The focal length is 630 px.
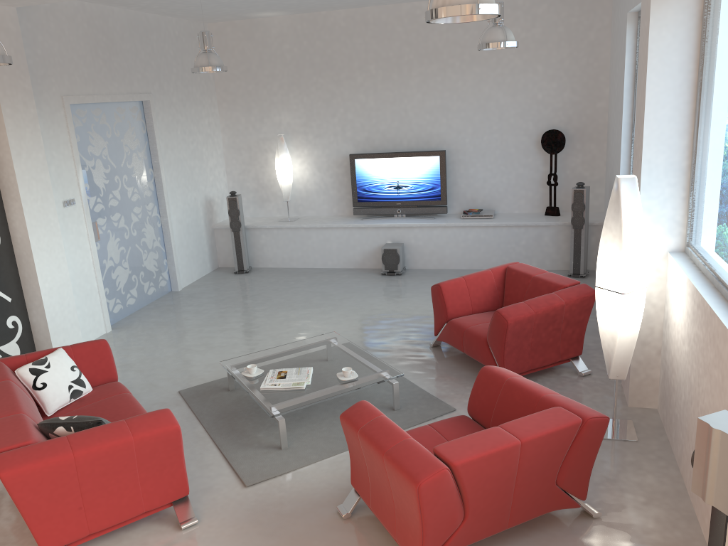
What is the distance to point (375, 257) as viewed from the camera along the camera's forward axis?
886cm

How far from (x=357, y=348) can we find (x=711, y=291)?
2.79m

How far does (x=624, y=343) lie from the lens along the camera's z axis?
13.7 feet

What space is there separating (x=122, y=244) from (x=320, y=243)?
2.72 metres

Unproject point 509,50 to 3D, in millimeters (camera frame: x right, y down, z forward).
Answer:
(1894, -2903, 8212)

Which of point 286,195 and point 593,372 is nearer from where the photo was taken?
point 593,372

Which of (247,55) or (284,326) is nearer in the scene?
(284,326)

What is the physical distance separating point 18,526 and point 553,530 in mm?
3158

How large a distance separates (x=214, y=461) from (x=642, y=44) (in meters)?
4.08

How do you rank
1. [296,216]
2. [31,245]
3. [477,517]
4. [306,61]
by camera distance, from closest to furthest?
[477,517] < [31,245] < [306,61] < [296,216]

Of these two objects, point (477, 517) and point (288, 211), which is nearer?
point (477, 517)

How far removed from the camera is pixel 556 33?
26.3 ft

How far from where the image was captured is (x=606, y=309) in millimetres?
4151

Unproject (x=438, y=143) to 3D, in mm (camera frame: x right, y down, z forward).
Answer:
(1035, -1807, 8780)

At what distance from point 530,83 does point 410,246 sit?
8.69 ft

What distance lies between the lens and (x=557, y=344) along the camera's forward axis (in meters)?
5.19

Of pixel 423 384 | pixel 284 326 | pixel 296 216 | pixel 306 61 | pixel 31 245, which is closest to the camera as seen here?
pixel 423 384

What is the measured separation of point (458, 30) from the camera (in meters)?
8.30

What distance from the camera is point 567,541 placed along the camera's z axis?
3.39 meters

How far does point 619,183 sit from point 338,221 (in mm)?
5463

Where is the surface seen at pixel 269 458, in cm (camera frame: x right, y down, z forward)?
(-65, 128, 434)

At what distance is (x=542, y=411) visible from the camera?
328cm

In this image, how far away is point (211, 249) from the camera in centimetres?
931
